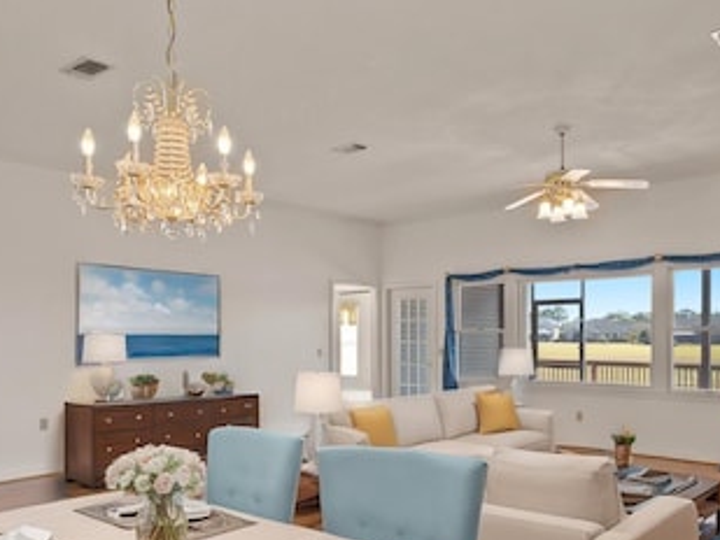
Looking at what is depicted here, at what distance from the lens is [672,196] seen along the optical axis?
702cm

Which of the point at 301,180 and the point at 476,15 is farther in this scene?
the point at 301,180

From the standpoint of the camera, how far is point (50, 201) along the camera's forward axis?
641cm

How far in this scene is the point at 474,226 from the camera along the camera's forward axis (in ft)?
28.3

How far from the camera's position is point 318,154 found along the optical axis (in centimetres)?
600

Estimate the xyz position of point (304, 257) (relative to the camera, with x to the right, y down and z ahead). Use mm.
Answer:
(-684, -136, 8573)

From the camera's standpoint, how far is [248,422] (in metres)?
7.15

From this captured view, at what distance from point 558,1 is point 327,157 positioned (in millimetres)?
3062

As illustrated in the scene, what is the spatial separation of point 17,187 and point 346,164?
9.48 feet

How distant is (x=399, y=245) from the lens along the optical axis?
9406mm

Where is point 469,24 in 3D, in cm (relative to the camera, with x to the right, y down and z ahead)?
(55, -121, 353)

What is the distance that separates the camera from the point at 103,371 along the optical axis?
21.0ft

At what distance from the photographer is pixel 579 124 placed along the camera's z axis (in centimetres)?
510

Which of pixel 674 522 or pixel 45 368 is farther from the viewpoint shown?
pixel 45 368

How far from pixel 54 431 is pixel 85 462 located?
1.96ft

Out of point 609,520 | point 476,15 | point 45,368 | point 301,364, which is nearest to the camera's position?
point 609,520

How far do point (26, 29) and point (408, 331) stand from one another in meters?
6.55

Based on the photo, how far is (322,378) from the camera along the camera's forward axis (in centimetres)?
444

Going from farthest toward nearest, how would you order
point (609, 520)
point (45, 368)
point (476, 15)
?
1. point (45, 368)
2. point (476, 15)
3. point (609, 520)

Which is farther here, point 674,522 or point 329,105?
point 329,105

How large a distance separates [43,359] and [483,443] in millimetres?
3977

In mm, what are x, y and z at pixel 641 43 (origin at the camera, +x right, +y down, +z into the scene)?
(1482, -1180, 3703)

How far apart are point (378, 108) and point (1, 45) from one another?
7.39 ft
